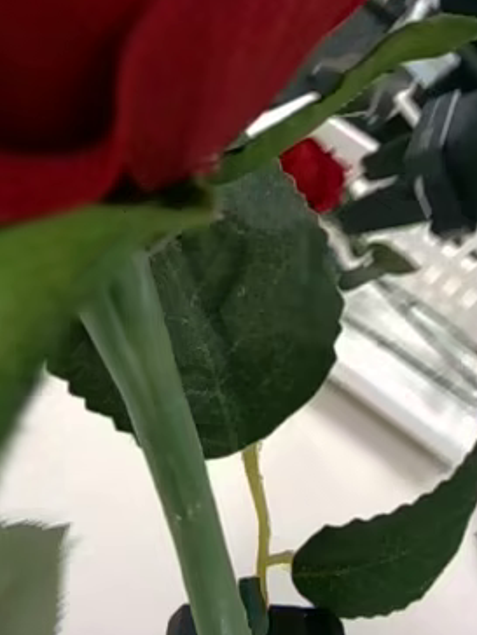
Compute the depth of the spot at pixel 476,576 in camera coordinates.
Around 0.525 metres.
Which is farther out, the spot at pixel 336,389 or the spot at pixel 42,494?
The spot at pixel 336,389 is more distant.
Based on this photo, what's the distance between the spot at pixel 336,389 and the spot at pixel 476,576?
My estimate is 0.186 metres.
